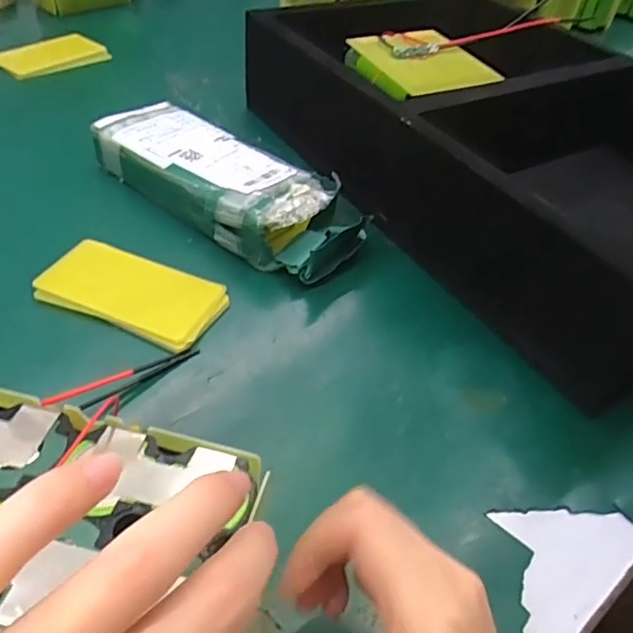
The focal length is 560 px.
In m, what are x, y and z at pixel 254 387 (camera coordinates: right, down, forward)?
(-0.045, 0.052, 0.410)

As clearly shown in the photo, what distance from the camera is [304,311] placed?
0.476 meters

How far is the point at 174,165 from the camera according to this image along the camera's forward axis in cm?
52.7

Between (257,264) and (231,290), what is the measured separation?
33mm

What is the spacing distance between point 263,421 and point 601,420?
251mm

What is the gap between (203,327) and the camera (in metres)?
0.435

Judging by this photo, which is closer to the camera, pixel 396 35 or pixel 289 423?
pixel 289 423

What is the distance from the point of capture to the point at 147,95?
2.397 ft

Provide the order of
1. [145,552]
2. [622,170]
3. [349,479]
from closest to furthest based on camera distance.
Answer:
[145,552]
[349,479]
[622,170]

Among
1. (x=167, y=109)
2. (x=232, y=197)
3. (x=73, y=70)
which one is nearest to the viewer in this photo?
(x=232, y=197)

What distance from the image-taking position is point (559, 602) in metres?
0.317

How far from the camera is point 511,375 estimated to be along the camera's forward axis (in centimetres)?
43.6

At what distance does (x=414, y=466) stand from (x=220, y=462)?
0.207 m

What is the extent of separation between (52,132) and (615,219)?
0.692 m

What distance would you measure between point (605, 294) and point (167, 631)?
39.5 cm

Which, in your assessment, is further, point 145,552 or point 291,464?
point 291,464

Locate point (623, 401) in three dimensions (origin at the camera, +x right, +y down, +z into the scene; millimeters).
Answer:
(237, 65, 431)

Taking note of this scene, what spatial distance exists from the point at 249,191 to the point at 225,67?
1.290ft

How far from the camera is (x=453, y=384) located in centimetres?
42.5

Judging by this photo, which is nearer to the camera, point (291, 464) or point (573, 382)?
point (291, 464)

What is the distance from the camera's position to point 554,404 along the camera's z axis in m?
0.420

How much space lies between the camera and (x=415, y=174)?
1.624ft

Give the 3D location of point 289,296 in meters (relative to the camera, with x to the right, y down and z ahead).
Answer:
(-0.024, -0.018, 0.493)
